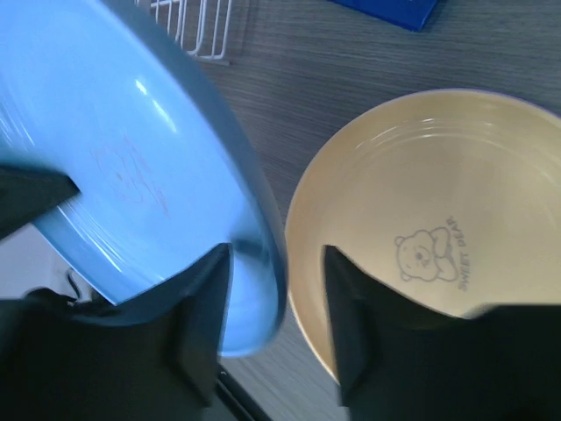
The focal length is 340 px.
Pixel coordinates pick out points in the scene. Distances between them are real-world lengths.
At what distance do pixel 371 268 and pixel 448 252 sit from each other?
53 millimetres

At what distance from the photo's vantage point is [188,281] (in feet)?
0.321

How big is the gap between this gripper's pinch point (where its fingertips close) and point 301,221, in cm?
11.0

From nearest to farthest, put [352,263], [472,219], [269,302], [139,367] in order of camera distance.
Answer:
1. [139,367]
2. [352,263]
3. [269,302]
4. [472,219]

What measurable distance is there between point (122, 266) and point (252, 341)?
0.341ft

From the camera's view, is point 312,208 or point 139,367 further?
point 312,208

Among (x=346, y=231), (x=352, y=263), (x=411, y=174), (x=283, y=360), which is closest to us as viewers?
(x=352, y=263)

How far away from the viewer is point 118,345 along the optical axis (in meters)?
0.048

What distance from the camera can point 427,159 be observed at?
0.696 ft

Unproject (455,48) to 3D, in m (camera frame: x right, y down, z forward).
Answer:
(0.109, -0.101, 0.213)

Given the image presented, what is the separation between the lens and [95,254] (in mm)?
214

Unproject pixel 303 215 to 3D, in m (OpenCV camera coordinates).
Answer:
(0.016, 0.004, 0.257)

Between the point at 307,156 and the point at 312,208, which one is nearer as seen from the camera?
the point at 312,208

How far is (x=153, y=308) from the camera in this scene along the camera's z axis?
7.7 cm

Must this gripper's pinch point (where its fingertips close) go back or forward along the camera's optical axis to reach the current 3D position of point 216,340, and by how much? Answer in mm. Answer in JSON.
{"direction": "back", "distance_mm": 32}

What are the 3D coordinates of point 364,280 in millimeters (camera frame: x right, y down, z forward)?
(24, 20, 100)

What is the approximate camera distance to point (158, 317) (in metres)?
0.068

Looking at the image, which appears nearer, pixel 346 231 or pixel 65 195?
pixel 65 195

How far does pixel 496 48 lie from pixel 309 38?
143 mm

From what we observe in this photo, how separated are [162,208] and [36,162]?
0.098 m

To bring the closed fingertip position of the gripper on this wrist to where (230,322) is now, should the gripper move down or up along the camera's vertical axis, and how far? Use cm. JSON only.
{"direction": "down", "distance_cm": 3.6}

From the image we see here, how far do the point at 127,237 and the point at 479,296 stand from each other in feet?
0.680

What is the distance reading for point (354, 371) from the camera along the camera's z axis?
0.089 metres

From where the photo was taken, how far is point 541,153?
171mm

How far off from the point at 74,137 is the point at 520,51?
245 mm

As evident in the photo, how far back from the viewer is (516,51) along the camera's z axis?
0.193 metres

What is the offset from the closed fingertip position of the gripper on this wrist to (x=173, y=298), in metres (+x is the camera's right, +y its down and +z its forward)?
(-0.024, 0.004, -0.065)
